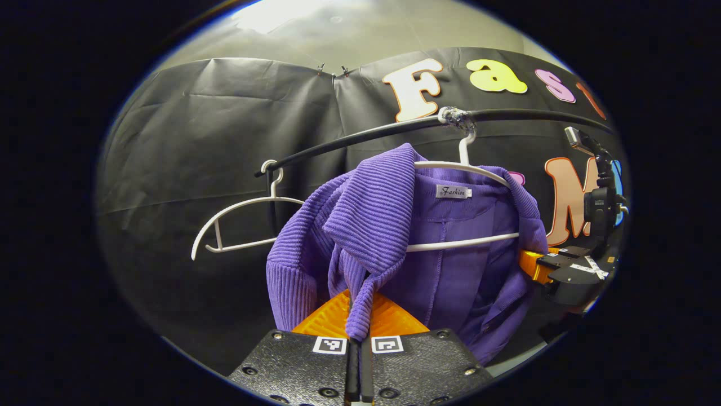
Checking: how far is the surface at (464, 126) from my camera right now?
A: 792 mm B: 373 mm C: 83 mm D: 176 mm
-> D: 176 mm
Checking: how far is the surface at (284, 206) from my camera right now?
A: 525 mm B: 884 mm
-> A: 525 mm
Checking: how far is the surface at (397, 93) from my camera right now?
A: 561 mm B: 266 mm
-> A: 561 mm
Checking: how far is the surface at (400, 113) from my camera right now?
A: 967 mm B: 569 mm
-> B: 569 mm
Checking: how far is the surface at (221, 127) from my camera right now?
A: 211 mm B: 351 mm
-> B: 351 mm
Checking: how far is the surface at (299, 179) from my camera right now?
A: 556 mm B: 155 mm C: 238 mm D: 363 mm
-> A: 556 mm
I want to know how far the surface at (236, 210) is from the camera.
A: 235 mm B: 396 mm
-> B: 396 mm
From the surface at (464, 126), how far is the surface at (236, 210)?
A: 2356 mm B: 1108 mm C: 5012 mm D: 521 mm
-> D: 521 mm
